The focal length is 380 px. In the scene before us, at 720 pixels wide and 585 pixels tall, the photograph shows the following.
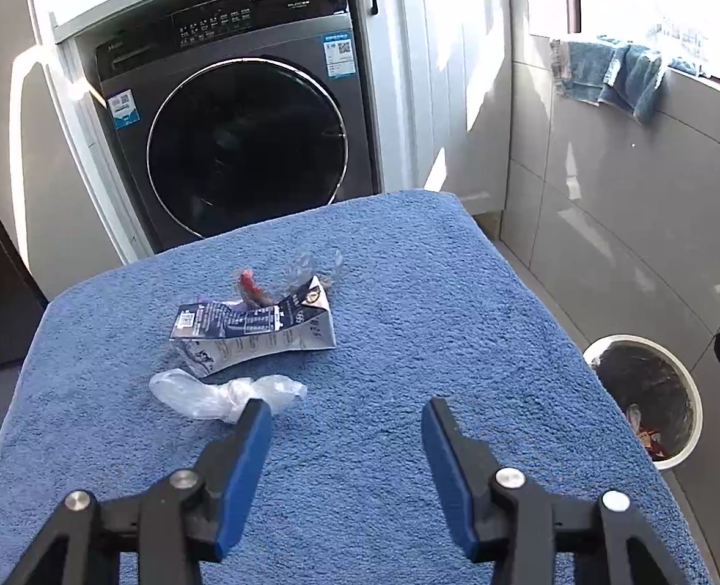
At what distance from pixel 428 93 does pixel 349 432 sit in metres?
0.874

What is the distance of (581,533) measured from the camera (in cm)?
6.0

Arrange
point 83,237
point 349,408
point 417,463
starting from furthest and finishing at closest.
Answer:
point 83,237
point 349,408
point 417,463

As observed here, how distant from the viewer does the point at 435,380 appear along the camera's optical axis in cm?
27.2

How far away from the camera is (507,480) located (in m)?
0.074

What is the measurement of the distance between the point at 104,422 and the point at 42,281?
0.859m

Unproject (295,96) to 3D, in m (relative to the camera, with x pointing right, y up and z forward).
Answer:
(-0.139, 0.435, 0.743)

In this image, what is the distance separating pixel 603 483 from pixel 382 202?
0.406 m

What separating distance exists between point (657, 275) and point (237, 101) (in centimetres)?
95.0

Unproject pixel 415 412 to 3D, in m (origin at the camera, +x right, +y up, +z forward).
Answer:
(0.040, -0.084, 0.254)

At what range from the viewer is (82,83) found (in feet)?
2.002

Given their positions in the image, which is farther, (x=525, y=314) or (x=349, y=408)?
(x=525, y=314)

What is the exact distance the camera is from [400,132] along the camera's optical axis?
90.8cm

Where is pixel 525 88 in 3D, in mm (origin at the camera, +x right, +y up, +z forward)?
(443, 547, 824)

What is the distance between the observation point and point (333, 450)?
23.8cm

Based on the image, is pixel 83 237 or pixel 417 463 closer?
pixel 417 463

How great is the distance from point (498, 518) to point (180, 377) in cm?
22.8

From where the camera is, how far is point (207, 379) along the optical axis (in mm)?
295

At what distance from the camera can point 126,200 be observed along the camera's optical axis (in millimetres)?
829

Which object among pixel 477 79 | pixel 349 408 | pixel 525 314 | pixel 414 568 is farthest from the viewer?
pixel 477 79

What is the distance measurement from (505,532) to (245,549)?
19.5 centimetres

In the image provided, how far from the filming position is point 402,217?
1.475 feet

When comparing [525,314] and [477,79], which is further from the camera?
[477,79]
